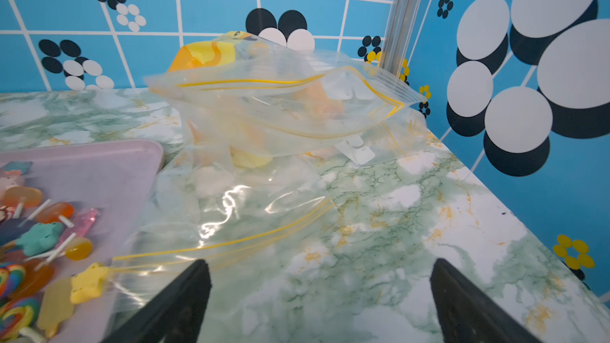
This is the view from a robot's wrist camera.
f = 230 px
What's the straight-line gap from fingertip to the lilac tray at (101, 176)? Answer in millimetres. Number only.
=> 259
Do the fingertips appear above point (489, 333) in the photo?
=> Yes
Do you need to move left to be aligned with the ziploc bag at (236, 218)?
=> Yes
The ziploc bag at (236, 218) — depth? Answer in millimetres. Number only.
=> 213
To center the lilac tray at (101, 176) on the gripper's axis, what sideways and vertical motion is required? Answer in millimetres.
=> 219 to the left and 46 down
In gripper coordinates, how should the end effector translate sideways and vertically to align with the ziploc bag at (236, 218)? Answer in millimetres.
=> 73 to the left and 67 down
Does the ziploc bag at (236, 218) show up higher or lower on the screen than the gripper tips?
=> Higher
